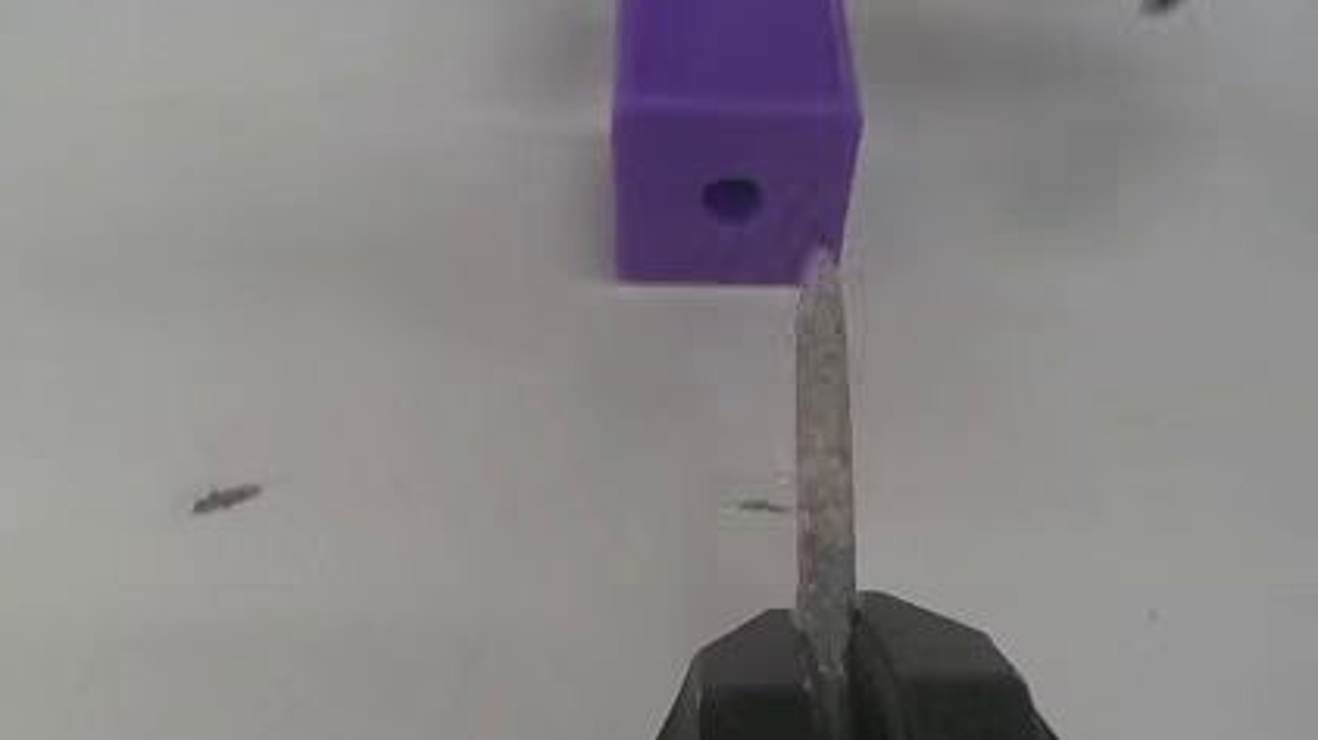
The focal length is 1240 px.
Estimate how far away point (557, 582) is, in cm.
13.4
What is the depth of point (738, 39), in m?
0.15
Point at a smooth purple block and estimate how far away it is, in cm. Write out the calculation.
Pixel: (738, 160)
Edges: (613, 123), (860, 123)
Size in pixels = 860 - 613 = 247 px
Real size ~ 2.8 cm
Distance = focal length * real size / size in pixels = 1240 * 2.8 / 247 = 14.1 cm
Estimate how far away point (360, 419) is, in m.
0.14
